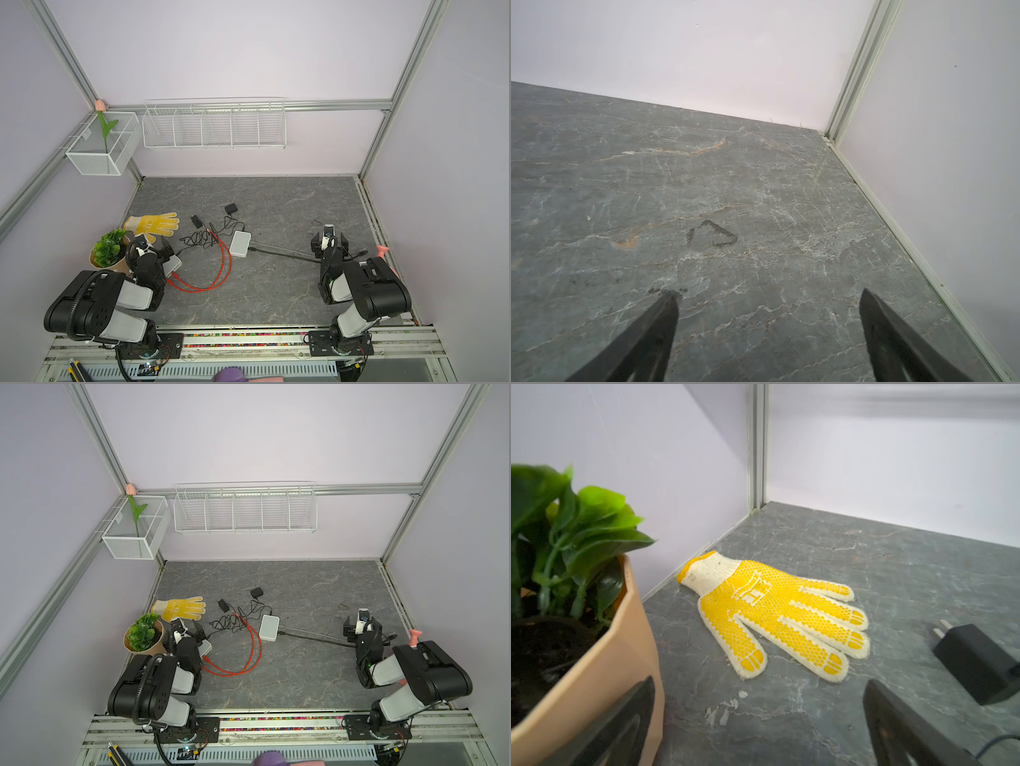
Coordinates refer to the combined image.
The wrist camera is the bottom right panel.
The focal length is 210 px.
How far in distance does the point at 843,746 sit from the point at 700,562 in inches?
9.60

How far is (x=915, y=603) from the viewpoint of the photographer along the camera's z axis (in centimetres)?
27.2

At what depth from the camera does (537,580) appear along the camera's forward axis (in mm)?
79

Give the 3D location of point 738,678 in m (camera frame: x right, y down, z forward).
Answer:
(-0.025, 0.087, 0.195)

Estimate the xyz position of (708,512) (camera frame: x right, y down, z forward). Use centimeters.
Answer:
(-11.0, -11.3, 40.5)

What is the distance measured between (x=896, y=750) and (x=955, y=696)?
6.28 inches

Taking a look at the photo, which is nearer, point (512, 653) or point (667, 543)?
point (512, 653)

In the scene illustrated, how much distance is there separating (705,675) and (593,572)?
138mm

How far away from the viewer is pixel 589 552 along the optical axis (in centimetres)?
8.5

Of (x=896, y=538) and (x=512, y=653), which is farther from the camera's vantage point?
(x=896, y=538)

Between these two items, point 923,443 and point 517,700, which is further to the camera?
point 923,443

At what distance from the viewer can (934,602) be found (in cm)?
27.4

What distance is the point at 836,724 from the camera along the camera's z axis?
171 mm

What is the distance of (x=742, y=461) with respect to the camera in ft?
1.540

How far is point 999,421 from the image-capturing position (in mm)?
340

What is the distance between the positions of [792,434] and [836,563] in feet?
0.966

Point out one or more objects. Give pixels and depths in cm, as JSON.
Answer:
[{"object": "adapter", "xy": [979, 661], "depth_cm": 18.2}, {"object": "glove", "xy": [774, 615], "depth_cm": 24.3}]

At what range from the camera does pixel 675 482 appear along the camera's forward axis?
316 millimetres
